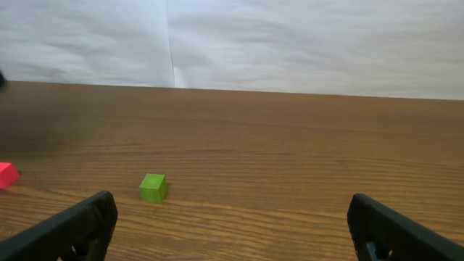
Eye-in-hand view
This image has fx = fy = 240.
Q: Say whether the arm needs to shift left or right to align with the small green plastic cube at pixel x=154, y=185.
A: Going by the photo, left.
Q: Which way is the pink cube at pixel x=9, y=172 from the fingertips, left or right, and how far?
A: That's 13.2 inches to the left.
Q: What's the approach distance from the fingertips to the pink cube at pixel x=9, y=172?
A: Roughly 6.4 inches.
